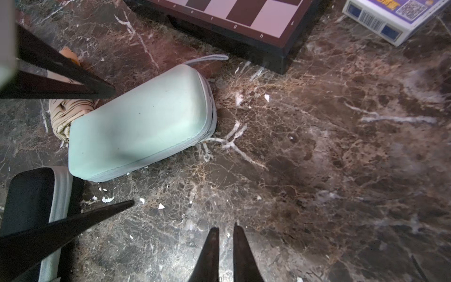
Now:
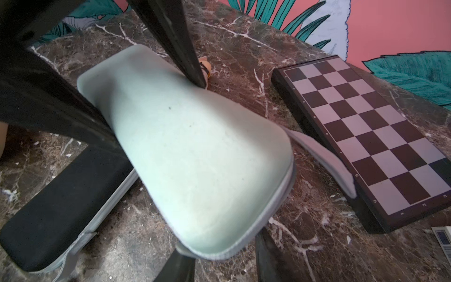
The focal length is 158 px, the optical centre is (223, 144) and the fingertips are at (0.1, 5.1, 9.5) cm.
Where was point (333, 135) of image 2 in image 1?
[198, 8]
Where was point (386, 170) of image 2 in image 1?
out of view
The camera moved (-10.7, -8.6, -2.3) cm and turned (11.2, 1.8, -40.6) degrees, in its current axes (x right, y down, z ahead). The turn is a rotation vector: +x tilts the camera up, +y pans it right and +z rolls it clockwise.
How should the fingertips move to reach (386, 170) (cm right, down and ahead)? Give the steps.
In image 1: out of view, so can't triangulate
Depth ≈ 21.0 cm
Right of the camera ≈ 21.7 cm
Down from the camera ≈ 3.2 cm
Offset = (right, down, depth) − fingertips = (21.7, 3.2, 21.0) − (0.1, 5.1, 9.5) = (21.6, -1.9, 11.5) cm
Between the fingers? no
